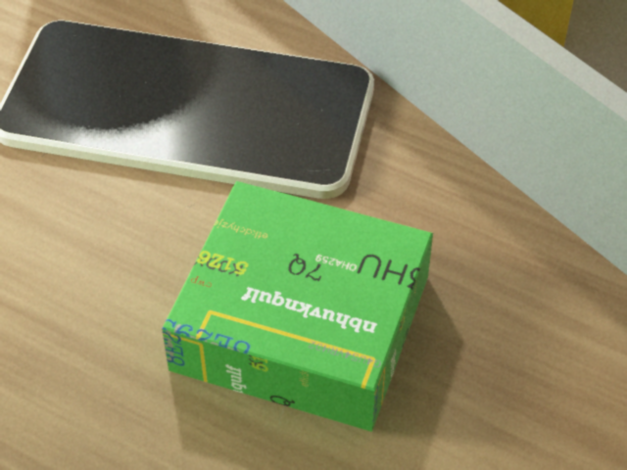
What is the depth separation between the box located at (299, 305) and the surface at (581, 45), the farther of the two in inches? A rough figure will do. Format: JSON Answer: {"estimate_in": 5}
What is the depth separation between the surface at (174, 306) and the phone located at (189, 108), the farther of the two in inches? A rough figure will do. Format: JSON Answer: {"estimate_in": 4}
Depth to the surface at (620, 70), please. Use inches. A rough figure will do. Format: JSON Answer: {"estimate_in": 23}
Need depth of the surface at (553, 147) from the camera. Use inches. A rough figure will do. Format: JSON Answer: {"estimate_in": 20}
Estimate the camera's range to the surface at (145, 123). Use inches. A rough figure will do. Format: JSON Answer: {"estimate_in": 22}
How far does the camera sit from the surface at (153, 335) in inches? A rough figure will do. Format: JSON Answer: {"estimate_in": 20}
